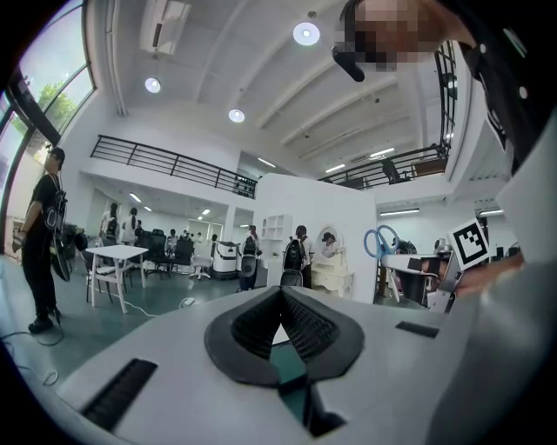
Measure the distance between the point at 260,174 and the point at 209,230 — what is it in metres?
4.38

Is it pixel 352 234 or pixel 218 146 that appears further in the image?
pixel 218 146

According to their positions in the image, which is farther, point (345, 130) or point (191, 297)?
point (345, 130)

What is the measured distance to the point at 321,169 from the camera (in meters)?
7.48

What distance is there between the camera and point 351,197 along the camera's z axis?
2.14 meters

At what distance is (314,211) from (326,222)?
1.238ft

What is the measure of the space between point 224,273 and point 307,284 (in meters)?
2.35

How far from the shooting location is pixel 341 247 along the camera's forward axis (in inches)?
81.42

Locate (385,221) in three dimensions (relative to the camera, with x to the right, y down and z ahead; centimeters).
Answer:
(346.9, -1.2, 364.4)

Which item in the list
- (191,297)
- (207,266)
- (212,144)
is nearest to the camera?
(191,297)

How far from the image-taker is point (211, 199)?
3855 mm

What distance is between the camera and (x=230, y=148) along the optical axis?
4482 millimetres

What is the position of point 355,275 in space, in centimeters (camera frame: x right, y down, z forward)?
(121.9, 87.5, 184.9)

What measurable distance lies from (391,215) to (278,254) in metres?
3.80

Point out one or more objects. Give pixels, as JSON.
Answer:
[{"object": "scissors", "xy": [380, 242]}]

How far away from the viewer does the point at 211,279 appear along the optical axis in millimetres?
3096

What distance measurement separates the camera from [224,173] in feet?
14.25

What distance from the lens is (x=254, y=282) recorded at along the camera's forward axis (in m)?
2.80
